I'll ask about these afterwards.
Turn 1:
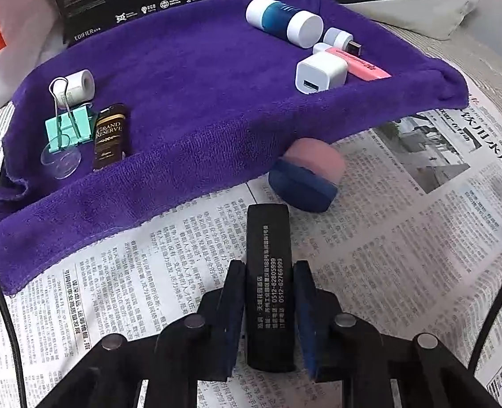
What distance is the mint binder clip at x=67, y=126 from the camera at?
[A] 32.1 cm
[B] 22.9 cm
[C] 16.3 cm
[C]
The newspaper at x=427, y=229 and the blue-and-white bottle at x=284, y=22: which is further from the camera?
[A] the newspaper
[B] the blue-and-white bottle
[B]
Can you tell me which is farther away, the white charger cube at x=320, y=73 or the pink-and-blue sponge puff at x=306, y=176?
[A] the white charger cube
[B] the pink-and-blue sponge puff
[A]
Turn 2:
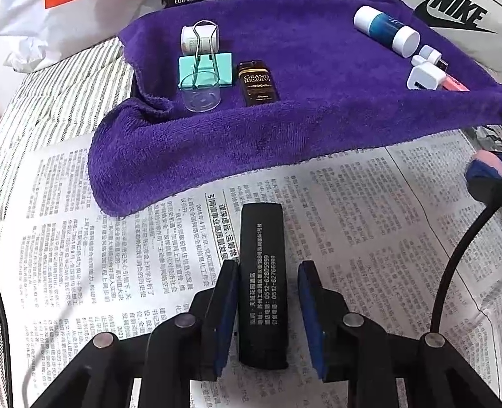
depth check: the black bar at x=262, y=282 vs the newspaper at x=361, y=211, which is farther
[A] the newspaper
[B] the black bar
[A]
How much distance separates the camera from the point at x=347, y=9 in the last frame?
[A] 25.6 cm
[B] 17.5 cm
[A]
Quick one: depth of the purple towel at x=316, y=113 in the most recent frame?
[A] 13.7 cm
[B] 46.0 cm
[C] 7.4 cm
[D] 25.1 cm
[A]
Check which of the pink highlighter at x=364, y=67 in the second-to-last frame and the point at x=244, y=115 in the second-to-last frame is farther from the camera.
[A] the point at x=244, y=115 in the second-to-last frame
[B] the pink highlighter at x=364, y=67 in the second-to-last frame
[B]
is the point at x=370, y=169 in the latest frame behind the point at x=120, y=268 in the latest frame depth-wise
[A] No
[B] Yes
[B]
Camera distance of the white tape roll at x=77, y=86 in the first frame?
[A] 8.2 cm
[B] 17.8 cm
[B]
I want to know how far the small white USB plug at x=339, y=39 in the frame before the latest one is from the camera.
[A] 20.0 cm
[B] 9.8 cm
[A]
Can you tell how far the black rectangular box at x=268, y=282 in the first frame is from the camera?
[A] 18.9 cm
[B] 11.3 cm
[B]
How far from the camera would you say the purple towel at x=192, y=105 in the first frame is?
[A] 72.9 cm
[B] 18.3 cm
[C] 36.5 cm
[B]
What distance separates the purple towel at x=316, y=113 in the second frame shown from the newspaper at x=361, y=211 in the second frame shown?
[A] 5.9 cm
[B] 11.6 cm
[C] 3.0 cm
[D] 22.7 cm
[A]
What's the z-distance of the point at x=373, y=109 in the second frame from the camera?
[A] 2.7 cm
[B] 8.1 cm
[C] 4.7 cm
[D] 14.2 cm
[D]
